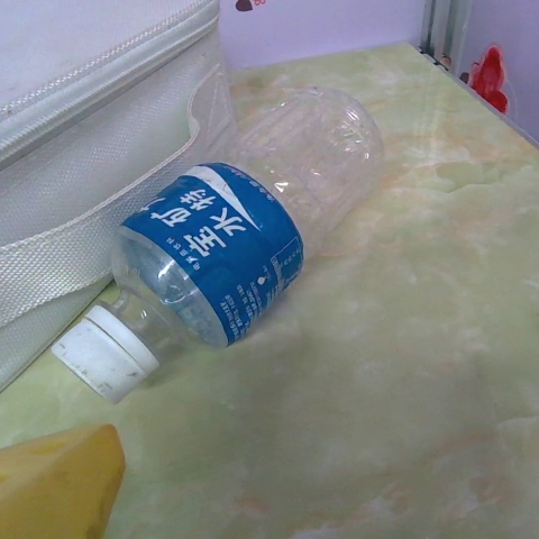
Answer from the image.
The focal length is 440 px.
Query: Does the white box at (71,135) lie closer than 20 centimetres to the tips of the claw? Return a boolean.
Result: True
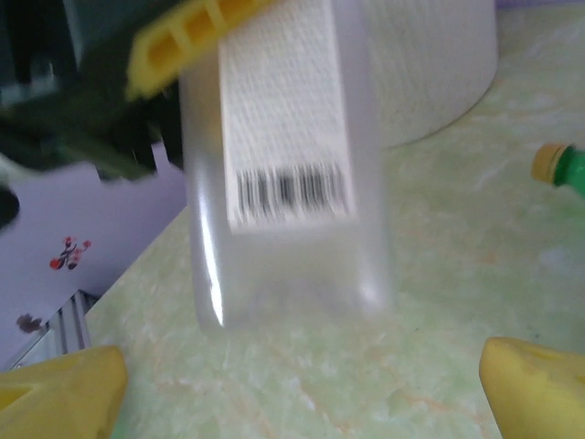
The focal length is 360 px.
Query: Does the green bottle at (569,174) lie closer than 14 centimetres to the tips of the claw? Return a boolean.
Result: False
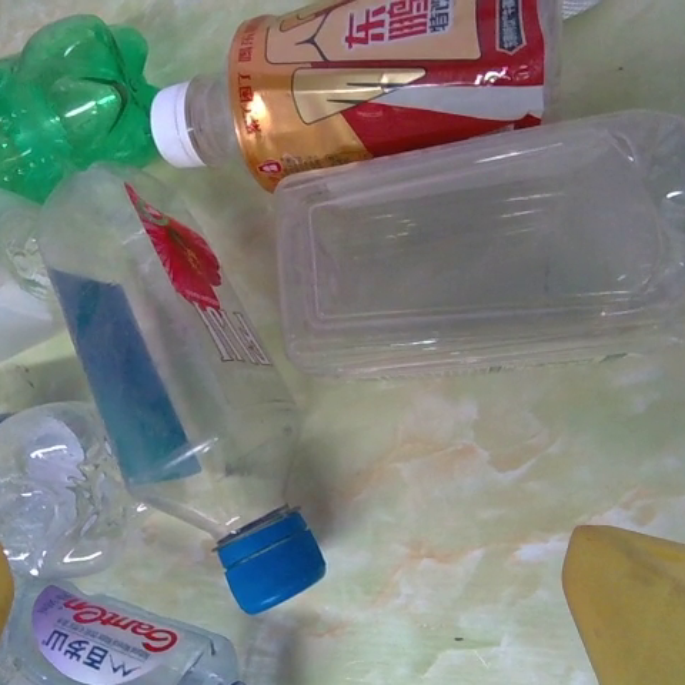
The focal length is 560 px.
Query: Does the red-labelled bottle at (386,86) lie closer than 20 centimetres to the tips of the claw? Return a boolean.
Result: True
